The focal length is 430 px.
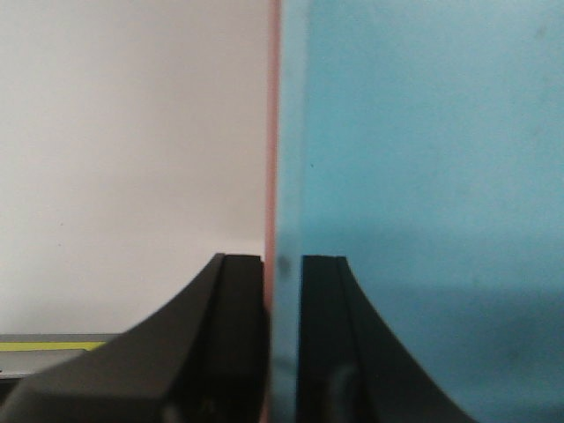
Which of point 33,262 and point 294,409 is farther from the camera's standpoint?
point 33,262

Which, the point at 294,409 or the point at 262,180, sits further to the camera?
the point at 262,180

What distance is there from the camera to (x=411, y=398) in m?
0.064

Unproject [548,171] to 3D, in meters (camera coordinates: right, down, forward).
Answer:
(0.108, -0.008, 0.170)

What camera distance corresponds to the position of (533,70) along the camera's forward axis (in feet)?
0.529

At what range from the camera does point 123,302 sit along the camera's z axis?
303 mm

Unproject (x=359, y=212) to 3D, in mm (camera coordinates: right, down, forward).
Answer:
(35, 8, 174)

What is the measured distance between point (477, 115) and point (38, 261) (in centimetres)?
27.6

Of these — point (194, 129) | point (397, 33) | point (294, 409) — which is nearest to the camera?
point (294, 409)

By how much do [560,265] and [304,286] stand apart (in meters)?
0.140

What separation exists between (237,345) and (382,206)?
0.108 m

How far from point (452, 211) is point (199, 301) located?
11.7cm

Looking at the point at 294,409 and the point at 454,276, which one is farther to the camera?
the point at 454,276

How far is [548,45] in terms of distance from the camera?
0.161 meters

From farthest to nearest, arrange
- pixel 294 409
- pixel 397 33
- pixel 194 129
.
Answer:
1. pixel 194 129
2. pixel 397 33
3. pixel 294 409

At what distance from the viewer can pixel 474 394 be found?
0.192 metres

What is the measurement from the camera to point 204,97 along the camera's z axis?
27.3cm

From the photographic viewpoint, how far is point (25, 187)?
28.4cm

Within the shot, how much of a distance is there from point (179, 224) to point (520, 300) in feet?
0.664

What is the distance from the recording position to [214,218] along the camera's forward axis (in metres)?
0.294

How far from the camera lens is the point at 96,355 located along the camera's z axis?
0.068m

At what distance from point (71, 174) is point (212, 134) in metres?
0.096

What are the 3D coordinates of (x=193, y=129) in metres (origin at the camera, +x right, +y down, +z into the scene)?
(-0.050, -0.040, 0.279)
